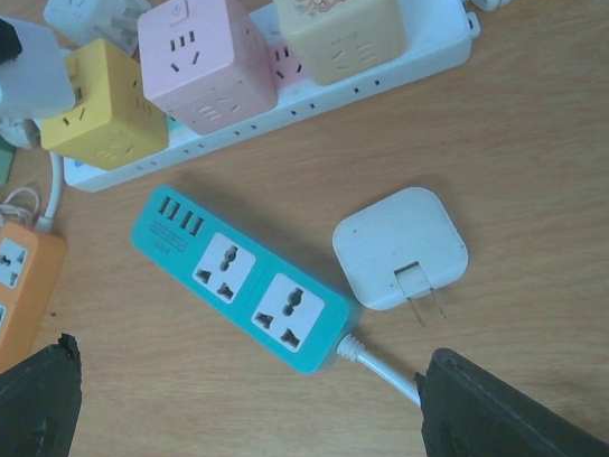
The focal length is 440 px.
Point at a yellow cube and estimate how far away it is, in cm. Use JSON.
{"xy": [112, 129], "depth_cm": 27.0}
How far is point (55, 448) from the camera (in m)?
0.083
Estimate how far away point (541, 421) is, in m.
0.062
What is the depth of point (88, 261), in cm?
36.2
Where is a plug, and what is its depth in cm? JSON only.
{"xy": [202, 46], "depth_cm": 23.7}
